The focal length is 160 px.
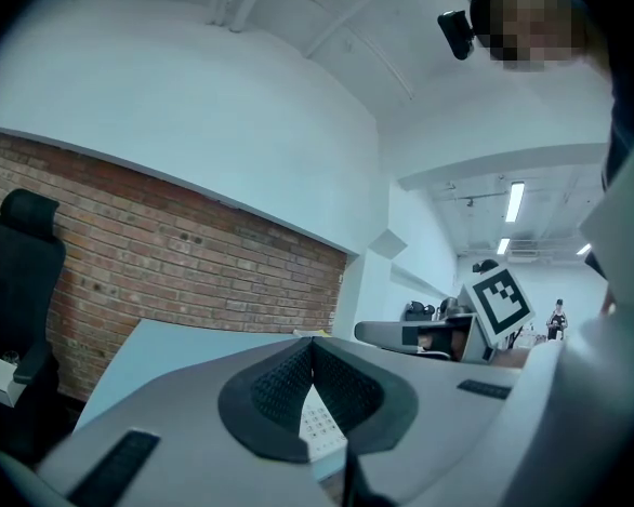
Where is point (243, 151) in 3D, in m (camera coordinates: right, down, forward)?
(-0.371, -0.530, 0.724)

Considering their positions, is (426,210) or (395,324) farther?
(426,210)

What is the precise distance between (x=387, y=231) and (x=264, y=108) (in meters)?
1.177

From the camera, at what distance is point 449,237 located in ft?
12.311

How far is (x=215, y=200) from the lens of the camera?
0.762 meters

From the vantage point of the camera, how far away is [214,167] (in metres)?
0.641

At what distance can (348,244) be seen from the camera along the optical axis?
118.4cm

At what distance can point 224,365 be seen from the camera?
0.063 metres

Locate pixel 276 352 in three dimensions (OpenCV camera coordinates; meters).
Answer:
(-0.023, 0.057, 0.083)

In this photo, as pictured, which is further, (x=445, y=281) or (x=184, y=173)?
(x=445, y=281)

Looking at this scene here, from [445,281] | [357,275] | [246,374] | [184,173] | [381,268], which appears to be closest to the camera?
[246,374]

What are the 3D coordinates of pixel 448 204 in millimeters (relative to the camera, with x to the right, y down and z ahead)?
(2638, -984, 2746)

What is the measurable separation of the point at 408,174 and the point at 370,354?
1.567m

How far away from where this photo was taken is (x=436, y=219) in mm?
2866

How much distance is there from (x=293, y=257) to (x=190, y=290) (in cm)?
63.2

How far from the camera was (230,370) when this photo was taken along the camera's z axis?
0.061 meters

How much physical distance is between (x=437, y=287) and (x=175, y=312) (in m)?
3.804

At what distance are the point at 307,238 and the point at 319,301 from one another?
0.475 m

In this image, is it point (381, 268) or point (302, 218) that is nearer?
point (302, 218)

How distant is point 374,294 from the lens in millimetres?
1313

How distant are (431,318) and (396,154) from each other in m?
2.684

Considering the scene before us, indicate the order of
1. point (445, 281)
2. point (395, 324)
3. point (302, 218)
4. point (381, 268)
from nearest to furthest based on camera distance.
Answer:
point (395, 324)
point (302, 218)
point (381, 268)
point (445, 281)

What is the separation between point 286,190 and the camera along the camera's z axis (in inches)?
34.56
